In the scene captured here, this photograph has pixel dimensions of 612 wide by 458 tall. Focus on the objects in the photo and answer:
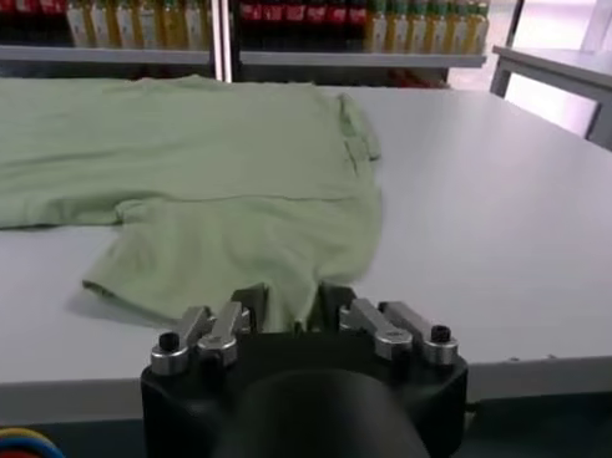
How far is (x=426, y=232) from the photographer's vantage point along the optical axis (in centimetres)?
30.5

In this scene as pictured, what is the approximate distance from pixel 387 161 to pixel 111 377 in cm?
31.8

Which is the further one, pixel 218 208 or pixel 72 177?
pixel 72 177

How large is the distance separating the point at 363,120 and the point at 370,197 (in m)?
0.20

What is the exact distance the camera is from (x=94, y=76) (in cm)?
163.8

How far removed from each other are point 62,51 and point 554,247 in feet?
4.99

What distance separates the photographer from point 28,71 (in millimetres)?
1579

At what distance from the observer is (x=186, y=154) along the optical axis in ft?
1.33

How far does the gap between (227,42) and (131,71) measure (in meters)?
0.53

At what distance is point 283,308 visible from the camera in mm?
249

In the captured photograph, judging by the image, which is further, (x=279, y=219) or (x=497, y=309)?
(x=279, y=219)

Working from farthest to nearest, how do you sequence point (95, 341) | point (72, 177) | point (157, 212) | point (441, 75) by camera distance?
1. point (441, 75)
2. point (72, 177)
3. point (157, 212)
4. point (95, 341)

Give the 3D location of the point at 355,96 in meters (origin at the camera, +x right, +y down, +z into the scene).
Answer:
(0.077, -0.204, 0.638)

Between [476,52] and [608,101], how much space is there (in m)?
0.68

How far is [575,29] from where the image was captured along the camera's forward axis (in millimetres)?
2116

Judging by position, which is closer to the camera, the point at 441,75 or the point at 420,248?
the point at 420,248

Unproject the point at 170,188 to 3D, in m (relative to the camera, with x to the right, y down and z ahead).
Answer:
(-0.112, -0.033, 0.341)

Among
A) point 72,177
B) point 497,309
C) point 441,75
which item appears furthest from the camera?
point 441,75

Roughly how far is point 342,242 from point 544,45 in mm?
2428

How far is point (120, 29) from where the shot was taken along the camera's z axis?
1345 mm

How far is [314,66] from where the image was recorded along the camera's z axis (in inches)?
66.38

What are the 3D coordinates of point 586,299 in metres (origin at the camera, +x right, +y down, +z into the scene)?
(0.169, 0.042, 0.246)

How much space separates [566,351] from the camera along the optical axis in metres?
0.21
